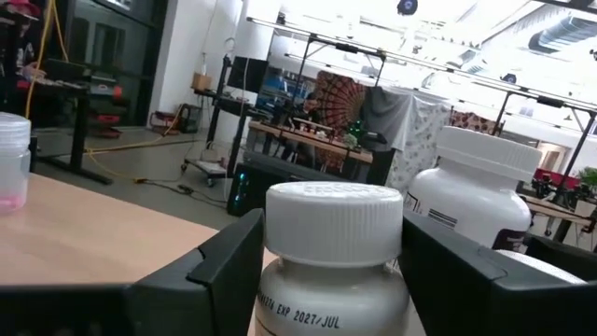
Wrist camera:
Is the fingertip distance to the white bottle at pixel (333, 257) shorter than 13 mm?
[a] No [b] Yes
a
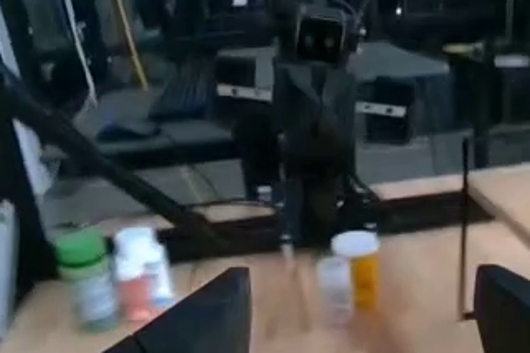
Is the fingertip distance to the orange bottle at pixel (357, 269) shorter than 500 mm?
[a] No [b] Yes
b
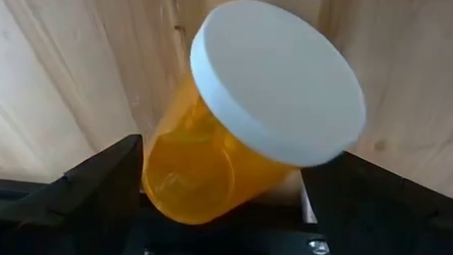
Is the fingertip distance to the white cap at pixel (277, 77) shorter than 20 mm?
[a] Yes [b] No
b
